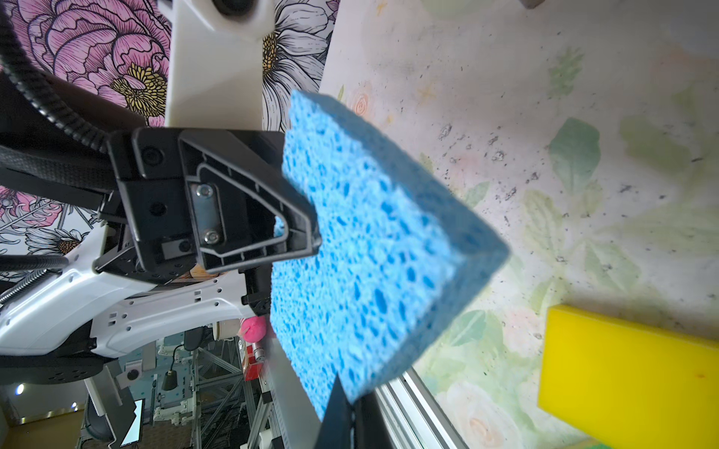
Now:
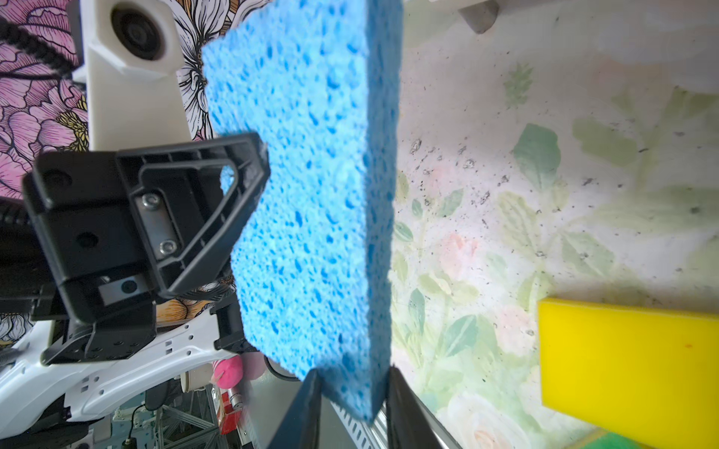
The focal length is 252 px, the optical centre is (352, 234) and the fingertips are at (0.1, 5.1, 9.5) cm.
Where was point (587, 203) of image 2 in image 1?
[621, 212]
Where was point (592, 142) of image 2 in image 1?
[639, 145]
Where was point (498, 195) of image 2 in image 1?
[525, 193]
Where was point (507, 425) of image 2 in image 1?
[502, 418]
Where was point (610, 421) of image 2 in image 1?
[603, 434]
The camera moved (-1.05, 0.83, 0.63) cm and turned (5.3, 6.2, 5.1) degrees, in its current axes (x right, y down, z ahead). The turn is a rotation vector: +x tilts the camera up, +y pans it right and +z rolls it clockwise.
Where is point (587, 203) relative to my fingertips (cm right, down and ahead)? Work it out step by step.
Match in image 1: (621, 212)
Lens distortion: small
Without the rotation = (621, 212) rotated by (-5.3, -6.2, -5.1) degrees = (565, 216)
Parallax in x = 565 - 587 = -22 px
Pixels from centre = 565 - 352 = 213 px
Depth = (focal length × move right - pixels from centre × move ahead) / parallax = (252 × (-1.05) - 213 × 0.63) / (-22) = (-264.6 - 134.19) / (-22) = -398.79 / (-22) = 18.1 cm
Right of the camera = (x - centre x) × depth / focal length = (587 - 352) × 18.1 / 252 = 16.9 cm
Down from the camera = (y - centre y) × depth / focal length = (203 - 234) × 18.1 / 252 = -2.2 cm
From the fingertips = (right, down, depth) - fingertips = (16.9, -2.2, 18.1) - (0.1, 5.1, 9.5) = (16.8, -7.3, 8.6) cm
Would the fingertips close on that exact spot? no
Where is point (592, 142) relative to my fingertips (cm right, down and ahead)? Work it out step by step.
Match in image 1: (639, 145)
Lens distortion: small
Without the rotation = (639, 145) rotated by (-5.3, -6.2, -5.1) degrees = (570, 157)
Parallax in x = 570 - 592 = -22 px
Pixels from centre = 570 - 352 = 218 px
Depth = (focal length × move right - pixels from centre × move ahead) / parallax = (252 × (-1.05) - 218 × 0.63) / (-22) = (-264.6 - 137.34) / (-22) = -401.94 / (-22) = 18.3 cm
Right of the camera ≈ 17.5 cm
Down from the camera ≈ -6.3 cm
From the fingertips = (right, down, depth) - fingertips = (17.5, -6.3, 18.3) - (0.1, 5.1, 9.5) = (17.4, -11.4, 8.8) cm
Would the fingertips close on that exact spot? no
